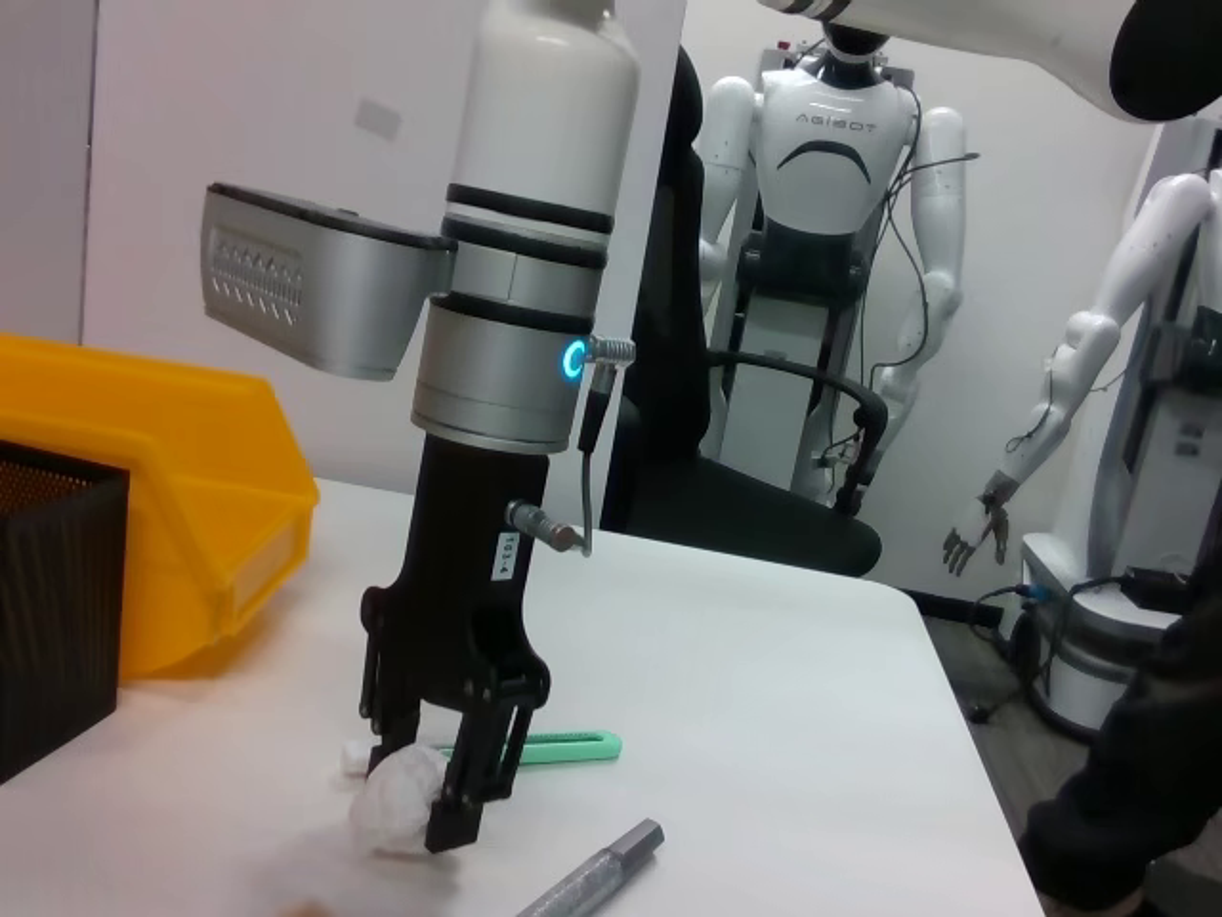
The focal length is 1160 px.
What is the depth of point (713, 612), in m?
0.72
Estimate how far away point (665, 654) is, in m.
0.65
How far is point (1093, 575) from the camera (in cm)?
265.8
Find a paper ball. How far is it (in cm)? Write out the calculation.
Location: (398, 809)
Edge pixels: (385, 852), (407, 746)
Size in pixels = √((407 - 385)² + (852 - 746)²) = 108 px
Physical size ≈ 3.8 cm
Depth = focal length × physical size / size in pixels = 1160 × 3.8 / 108 = 40.8 cm
